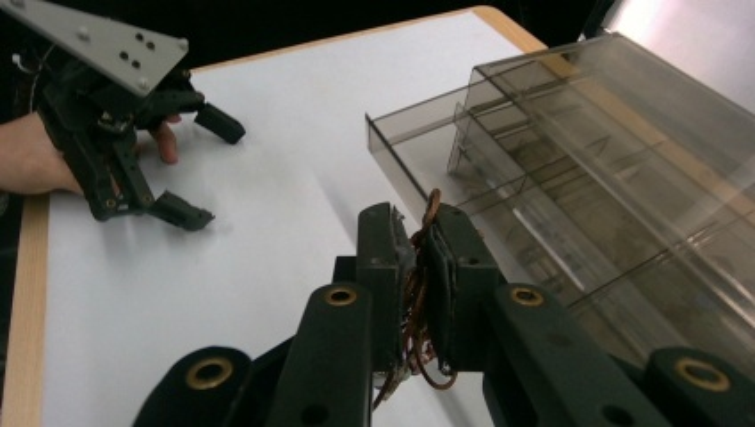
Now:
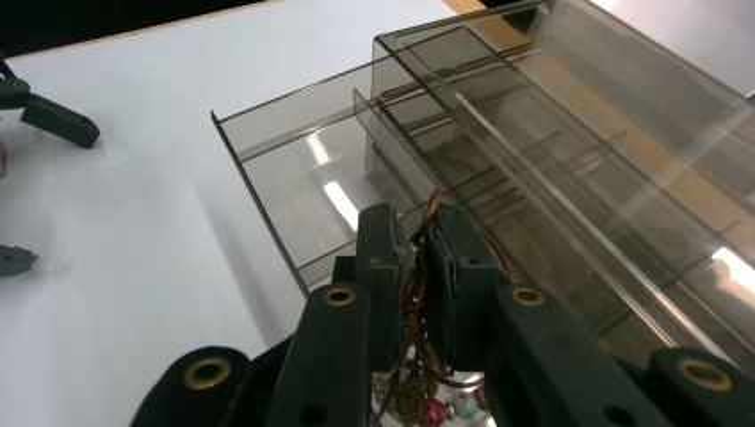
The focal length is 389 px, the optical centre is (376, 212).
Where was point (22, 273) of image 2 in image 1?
[199, 230]
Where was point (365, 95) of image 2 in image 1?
[463, 107]
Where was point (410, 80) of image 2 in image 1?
[496, 98]
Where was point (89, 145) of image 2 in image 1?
[235, 141]
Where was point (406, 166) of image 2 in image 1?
[489, 161]
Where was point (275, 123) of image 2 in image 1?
[402, 125]
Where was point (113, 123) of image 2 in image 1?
[249, 126]
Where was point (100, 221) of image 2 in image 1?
[248, 197]
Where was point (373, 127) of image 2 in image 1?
[463, 132]
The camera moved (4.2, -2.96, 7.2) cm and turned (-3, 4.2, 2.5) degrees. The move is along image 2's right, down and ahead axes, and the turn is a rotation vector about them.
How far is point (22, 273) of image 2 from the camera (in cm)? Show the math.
In image 1: (199, 230)
Lens distortion: small
Corrected for the turn = (199, 230) rotated by (3, -4.2, -2.5) degrees = (164, 219)
Shift in x = 164 - 22 = 142 px
Pixels from centre = 164 - 376 = -212 px
Depth = (focal length · move right - pixels from centre · move ahead) / shift = (389 · 4.2 - (-212) · 7.2) / 142 = (1633.8 - (-1526.4)) / 142 = 3160.2 / 142 = 22.3 cm
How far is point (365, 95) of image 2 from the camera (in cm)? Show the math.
In image 1: (463, 107)
Lens distortion: small
Corrected for the turn = (463, 107) rotated by (3, -4.2, -2.5) degrees = (430, 83)
Shift in x = 430 - 365 = 65 px
Pixels from centre = 430 - 376 = 54 px
Depth = (focal length · move right - pixels from centre · move ahead) / shift = (389 · 4.2 - 54 · 7.2) / 65 = (1633.8 - 388.8) / 65 = 1245 / 65 = 19.2 cm
